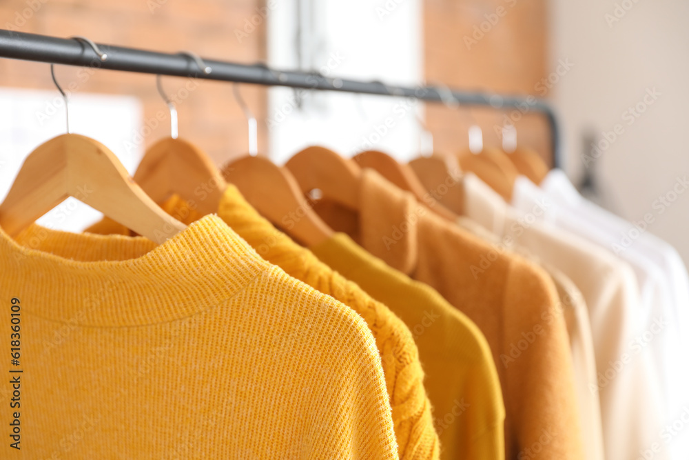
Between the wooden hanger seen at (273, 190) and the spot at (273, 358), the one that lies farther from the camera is the wooden hanger seen at (273, 190).
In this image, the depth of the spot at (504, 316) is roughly 913 millimetres.
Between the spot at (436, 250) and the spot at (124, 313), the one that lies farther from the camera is the spot at (436, 250).
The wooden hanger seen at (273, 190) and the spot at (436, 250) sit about 163 millimetres from each other.
